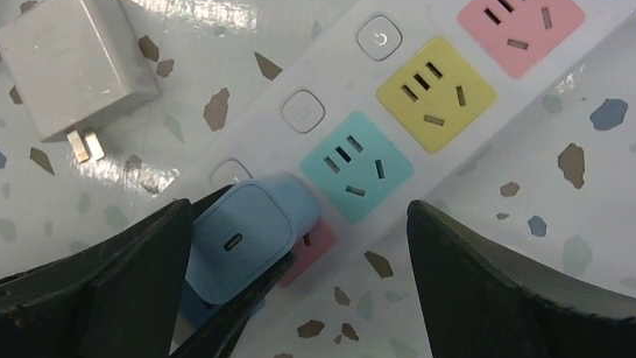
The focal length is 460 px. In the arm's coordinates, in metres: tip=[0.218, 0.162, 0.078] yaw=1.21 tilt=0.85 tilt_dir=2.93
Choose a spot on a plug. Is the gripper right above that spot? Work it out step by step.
Plug: pixel (72, 56)
Spot straight below the gripper: (300, 211)
Gap right in the image ≈ -0.108 m
Gap up in the image ≈ 0.061 m
Image right, in the arm's axes = (cos(yaw), sin(yaw)) = (cos(1.21), sin(1.21)) = (0.353, 0.936)
Image up, in the arm's axes = (-sin(yaw), cos(yaw)) = (-0.936, 0.353)
Move = gap right × image right + gap up × image up = -0.108 × (0.353, 0.936) + 0.061 × (-0.936, 0.353) = (-0.095, -0.080) m
Target = tip + move = (0.218, 0.162) + (-0.095, -0.080) = (0.123, 0.082) m
Distance to move = √((-0.095)² + (-0.080)²) = 0.124 m
Lined up (within 0.02 m)? 0.124 ≥ 0.02, so no
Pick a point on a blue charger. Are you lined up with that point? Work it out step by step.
Blue charger: pixel (261, 217)
Spot straight below the gripper: (300, 211)
Gap right in the image ≈ -0.011 m
Gap up in the image ≈ -0.001 m
Image right, in the arm's axes = (cos(yaw), sin(yaw)) = (cos(1.21), sin(1.21)) = (0.353, 0.936)
Image up, in the arm's axes = (-sin(yaw), cos(yaw)) = (-0.936, 0.353)
Move = gap right × image right + gap up × image up = -0.011 × (0.353, 0.936) + (-0.001) × (-0.936, 0.353) = (-0.003, -0.011) m
Target = tip + move = (0.218, 0.162) + (-0.003, -0.011) = (0.215, 0.151) m
Distance to move = √((-0.003)² + (-0.011)²) = 0.011 m
Lined up (within 0.02 m)? 0.011 < 0.02, so yes
